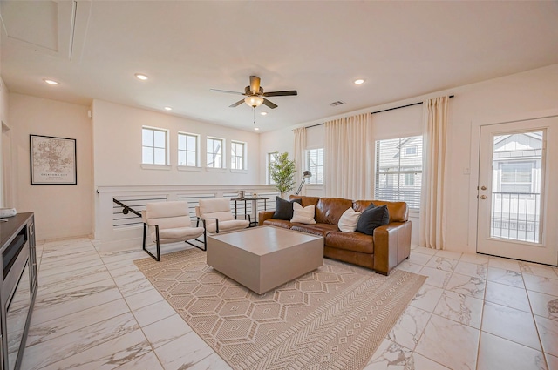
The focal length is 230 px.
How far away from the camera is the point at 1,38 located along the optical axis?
245 centimetres

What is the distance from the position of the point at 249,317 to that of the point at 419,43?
132 inches

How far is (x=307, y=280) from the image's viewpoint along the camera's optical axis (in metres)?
2.67

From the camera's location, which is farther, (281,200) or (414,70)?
(281,200)

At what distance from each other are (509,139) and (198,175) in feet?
20.1

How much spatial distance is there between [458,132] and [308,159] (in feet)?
10.4

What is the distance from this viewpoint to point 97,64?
304 centimetres

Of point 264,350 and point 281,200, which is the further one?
point 281,200

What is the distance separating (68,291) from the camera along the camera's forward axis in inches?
95.3

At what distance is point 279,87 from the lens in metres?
3.77

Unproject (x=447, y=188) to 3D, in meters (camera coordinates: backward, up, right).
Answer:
(-3.89, -0.06, 2.89)

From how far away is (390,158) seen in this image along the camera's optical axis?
4652 millimetres

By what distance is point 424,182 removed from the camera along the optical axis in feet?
13.4

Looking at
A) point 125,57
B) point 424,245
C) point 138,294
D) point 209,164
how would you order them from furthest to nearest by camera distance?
1. point 209,164
2. point 424,245
3. point 125,57
4. point 138,294

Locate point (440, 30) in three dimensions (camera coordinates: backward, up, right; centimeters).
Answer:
(-234, 159, 167)

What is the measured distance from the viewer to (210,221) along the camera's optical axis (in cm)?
396

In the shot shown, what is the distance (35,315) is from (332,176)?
16.3 ft

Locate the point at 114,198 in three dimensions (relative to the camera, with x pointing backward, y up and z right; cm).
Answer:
(-404, -23, -293)

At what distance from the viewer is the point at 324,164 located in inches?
218

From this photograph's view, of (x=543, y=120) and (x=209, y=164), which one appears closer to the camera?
(x=543, y=120)

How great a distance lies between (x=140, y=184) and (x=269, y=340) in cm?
457

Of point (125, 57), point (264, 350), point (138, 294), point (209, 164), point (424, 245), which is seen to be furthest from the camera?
point (209, 164)

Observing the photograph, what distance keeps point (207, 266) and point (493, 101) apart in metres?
4.89
